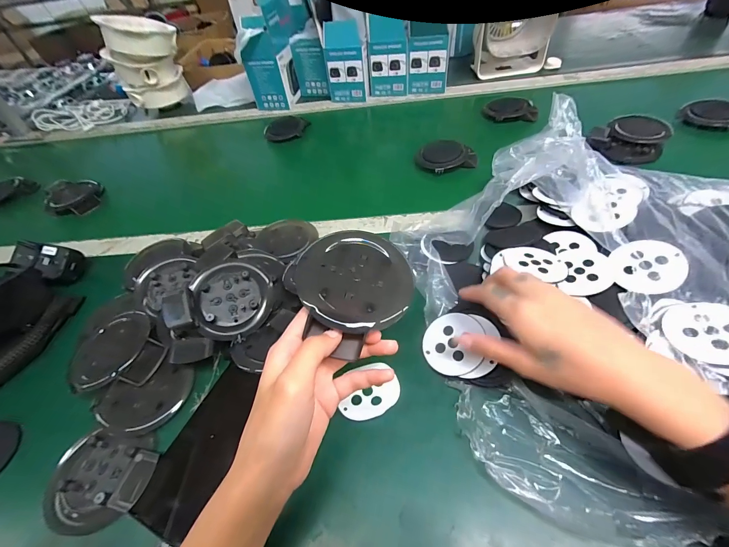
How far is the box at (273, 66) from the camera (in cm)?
72.7
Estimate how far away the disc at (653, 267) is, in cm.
32.4
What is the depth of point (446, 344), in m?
0.312
